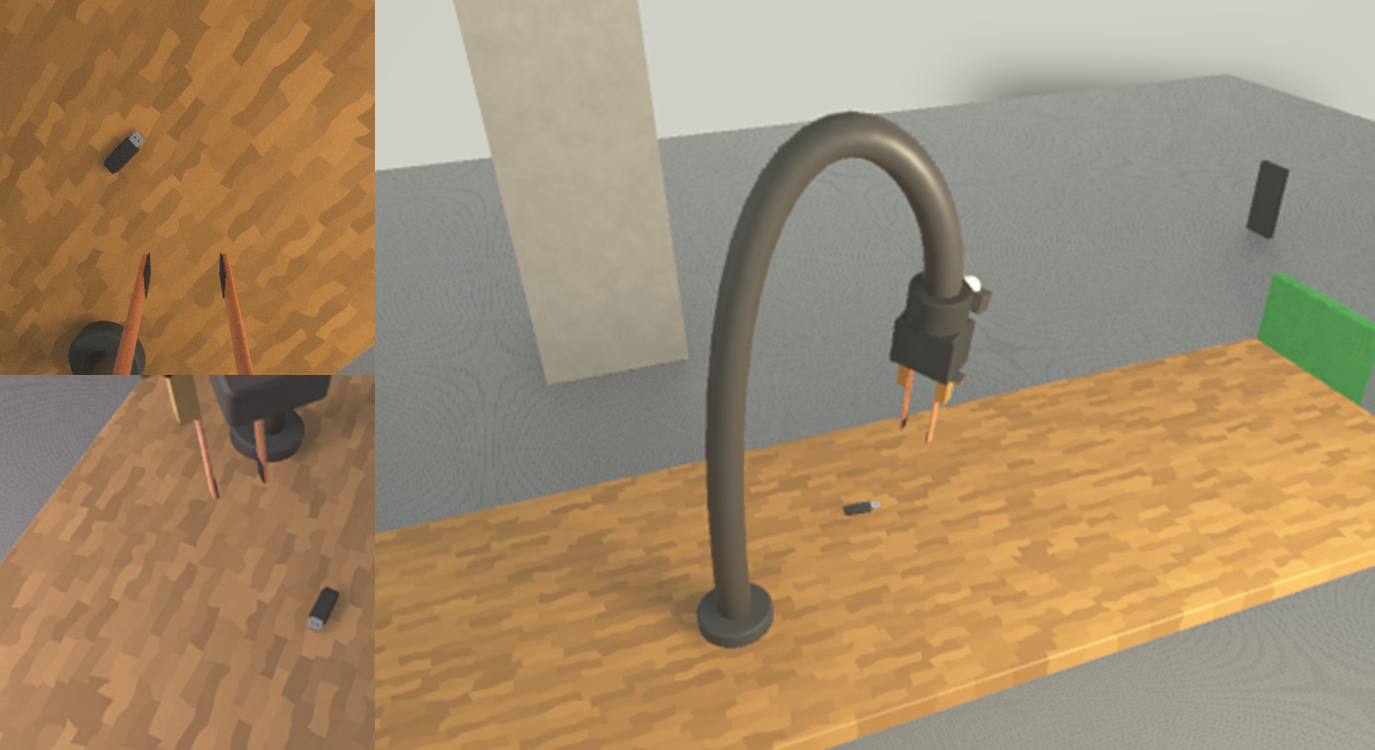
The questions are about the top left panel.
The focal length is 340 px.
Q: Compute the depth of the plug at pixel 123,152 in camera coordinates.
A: Around 33.7 cm.
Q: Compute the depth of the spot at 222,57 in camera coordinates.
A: Around 30.7 cm.
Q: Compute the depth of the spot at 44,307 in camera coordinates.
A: Around 40.7 cm.
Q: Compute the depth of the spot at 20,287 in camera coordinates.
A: Around 40.7 cm.
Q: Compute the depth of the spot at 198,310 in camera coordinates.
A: Around 37.0 cm.
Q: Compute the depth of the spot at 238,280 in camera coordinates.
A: Around 35.3 cm.
